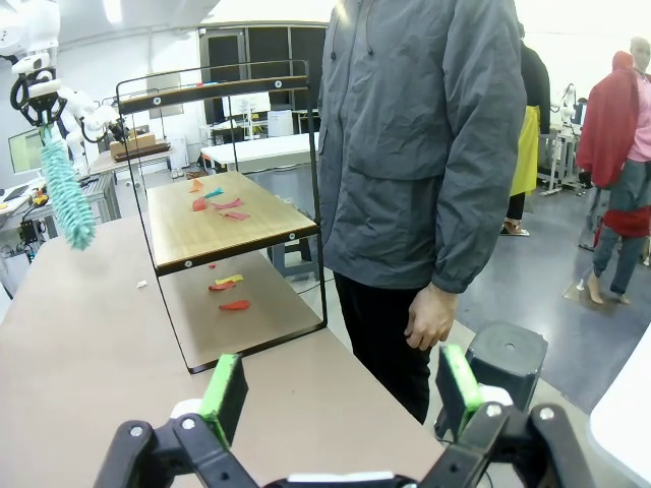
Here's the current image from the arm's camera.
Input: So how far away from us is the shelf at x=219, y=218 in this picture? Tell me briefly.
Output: 50.3 cm.
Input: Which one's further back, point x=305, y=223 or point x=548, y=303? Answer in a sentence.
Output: That's point x=548, y=303.
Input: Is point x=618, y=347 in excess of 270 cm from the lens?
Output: No.
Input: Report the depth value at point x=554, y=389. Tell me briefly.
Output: Roughly 130.1 cm.
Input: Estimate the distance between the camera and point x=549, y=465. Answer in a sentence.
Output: Point x=549, y=465 sits about 7.0 cm away.
